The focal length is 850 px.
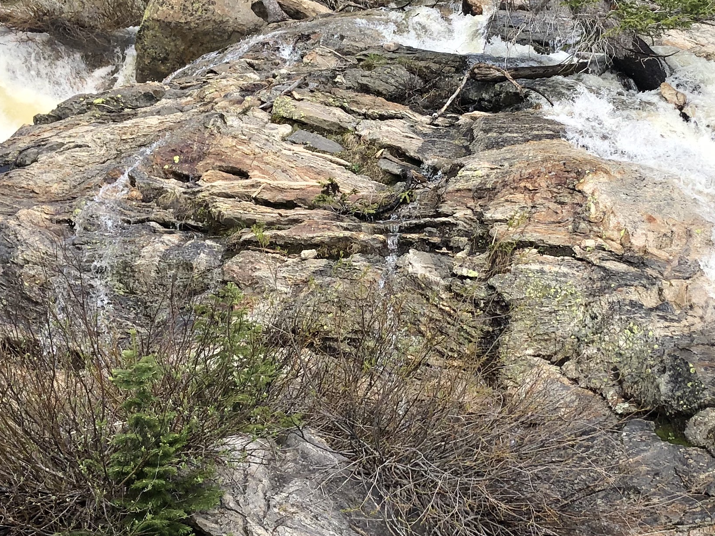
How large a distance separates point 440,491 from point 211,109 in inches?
301

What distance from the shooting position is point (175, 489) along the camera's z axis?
4.95 m

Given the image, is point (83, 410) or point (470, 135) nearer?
point (83, 410)

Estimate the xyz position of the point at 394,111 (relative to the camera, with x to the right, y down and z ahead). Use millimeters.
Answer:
(532, -2135, 11594)

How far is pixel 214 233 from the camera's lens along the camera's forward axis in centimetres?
899

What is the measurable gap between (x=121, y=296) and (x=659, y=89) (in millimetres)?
8181

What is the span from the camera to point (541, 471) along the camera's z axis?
5483 millimetres

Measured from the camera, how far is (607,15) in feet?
39.3

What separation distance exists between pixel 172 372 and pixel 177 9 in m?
15.0

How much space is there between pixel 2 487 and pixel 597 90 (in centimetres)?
976

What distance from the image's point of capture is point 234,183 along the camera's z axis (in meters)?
9.59

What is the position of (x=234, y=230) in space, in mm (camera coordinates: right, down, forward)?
(-1203, -391, 8931)

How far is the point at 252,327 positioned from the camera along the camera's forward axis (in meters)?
5.93

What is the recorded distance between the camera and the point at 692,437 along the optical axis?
251 inches

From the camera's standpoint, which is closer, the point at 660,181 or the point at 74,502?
the point at 74,502

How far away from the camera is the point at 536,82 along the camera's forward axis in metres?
12.5

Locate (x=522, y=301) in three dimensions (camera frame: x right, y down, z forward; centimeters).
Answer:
(150, 30, 756)

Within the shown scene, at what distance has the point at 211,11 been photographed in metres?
18.5

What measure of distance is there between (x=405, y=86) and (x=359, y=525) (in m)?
8.55

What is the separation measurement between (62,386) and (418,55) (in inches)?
365

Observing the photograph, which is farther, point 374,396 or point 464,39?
point 464,39

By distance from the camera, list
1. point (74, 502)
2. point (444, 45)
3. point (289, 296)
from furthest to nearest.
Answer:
point (444, 45), point (289, 296), point (74, 502)

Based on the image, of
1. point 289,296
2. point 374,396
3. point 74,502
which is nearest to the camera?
point 74,502
